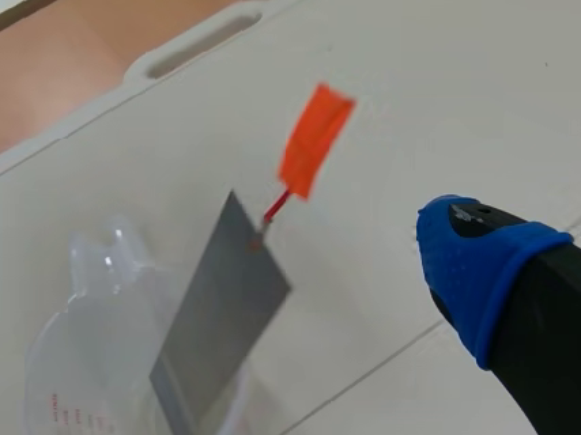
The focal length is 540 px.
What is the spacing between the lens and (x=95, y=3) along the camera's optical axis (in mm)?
775

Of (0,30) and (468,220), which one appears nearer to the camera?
(468,220)

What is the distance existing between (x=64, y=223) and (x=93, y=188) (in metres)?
0.03

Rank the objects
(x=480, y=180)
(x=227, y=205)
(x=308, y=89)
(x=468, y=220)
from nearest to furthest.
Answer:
(x=468, y=220)
(x=227, y=205)
(x=480, y=180)
(x=308, y=89)

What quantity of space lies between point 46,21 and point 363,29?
0.59 metres

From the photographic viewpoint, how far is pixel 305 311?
30.3 cm

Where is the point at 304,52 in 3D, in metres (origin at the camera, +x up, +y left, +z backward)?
(0.122, -0.010, -0.389)

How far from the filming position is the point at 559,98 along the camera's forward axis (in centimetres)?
35.0

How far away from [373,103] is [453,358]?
0.563 feet

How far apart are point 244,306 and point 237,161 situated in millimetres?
178

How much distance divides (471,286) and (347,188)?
0.24 m

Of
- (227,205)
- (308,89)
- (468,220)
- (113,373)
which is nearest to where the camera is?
(468,220)

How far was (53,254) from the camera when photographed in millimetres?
333

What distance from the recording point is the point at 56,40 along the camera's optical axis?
74.6 centimetres

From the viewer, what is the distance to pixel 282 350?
295 mm

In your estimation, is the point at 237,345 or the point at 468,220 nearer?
the point at 468,220

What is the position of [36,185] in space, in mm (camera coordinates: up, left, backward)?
(22, 177, -357)

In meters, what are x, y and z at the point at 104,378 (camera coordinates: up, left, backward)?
(-0.078, 0.091, -0.254)

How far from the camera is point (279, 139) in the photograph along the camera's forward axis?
357 mm

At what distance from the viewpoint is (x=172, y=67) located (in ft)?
1.34

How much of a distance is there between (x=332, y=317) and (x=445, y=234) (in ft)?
0.66

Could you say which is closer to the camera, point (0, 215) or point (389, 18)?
point (0, 215)

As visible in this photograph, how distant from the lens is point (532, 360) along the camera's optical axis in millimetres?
89
